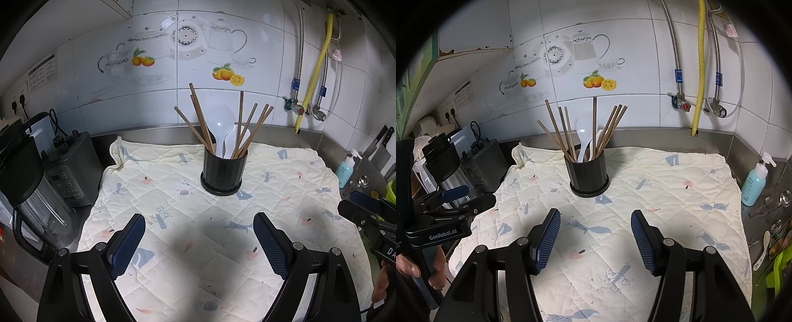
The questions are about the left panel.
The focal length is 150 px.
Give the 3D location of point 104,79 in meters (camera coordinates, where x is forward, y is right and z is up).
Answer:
(0.319, -0.272, 0.268)

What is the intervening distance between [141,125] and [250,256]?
1.498ft

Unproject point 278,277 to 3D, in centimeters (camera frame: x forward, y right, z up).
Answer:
(21.3, 15.4, -20.4)

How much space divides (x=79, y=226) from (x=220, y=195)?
0.38 m

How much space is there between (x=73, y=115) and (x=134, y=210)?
0.39 m

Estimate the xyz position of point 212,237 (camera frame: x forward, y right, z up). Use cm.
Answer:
(29.2, 2.9, -13.5)

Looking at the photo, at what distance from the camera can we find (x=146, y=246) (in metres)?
0.27

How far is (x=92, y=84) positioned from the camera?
0.32 meters

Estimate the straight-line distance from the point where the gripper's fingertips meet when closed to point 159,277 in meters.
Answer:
0.19

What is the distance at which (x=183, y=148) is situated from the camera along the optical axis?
47.3cm

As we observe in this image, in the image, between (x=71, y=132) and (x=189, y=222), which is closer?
(x=189, y=222)

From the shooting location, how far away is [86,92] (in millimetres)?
325

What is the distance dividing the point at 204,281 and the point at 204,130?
0.32 meters

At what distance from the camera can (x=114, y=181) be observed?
1.316 feet

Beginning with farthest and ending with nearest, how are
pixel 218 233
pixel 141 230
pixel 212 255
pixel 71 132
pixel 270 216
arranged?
1. pixel 71 132
2. pixel 270 216
3. pixel 218 233
4. pixel 212 255
5. pixel 141 230

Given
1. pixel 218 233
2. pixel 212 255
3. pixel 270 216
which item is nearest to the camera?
pixel 212 255

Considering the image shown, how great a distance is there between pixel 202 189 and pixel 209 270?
212 mm

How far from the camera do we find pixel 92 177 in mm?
343

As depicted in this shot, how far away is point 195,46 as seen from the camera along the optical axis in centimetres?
30.9

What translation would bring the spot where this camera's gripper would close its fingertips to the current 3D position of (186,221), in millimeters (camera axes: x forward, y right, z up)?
(191, -27, -73)

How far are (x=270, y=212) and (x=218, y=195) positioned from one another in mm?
140

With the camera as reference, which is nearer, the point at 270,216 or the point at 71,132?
the point at 270,216

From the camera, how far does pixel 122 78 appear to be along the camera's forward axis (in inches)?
13.10

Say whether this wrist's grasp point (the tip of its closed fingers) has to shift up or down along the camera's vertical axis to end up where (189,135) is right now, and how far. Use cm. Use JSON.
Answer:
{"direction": "up", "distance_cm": 14.4}

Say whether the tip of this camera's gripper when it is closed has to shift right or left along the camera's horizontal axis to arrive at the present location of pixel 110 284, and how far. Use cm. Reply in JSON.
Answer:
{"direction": "left", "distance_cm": 3.7}

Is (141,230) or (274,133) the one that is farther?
(274,133)

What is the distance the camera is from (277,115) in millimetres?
470
